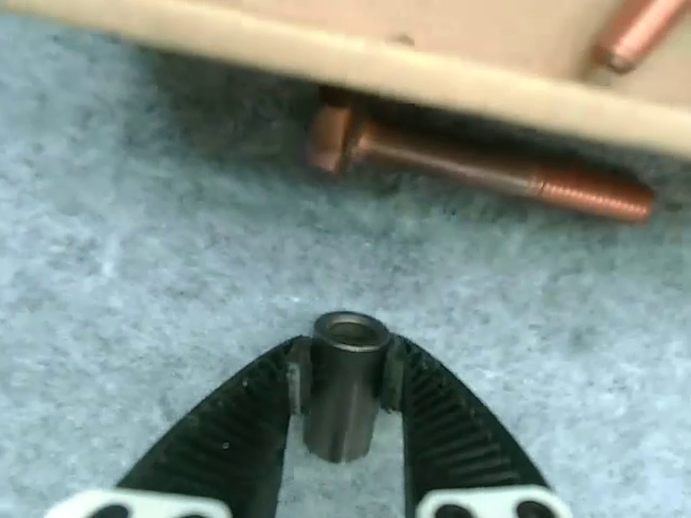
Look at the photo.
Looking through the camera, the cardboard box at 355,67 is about 5.0 cm away.
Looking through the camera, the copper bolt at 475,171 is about 9.7 cm away.
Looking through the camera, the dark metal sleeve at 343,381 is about 11.0 cm away.
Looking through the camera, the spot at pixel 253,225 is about 11.1 cm away.
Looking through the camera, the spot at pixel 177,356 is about 12.5 cm away.
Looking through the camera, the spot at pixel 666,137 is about 5.2 cm away.
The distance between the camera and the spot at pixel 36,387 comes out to 12.9 cm.
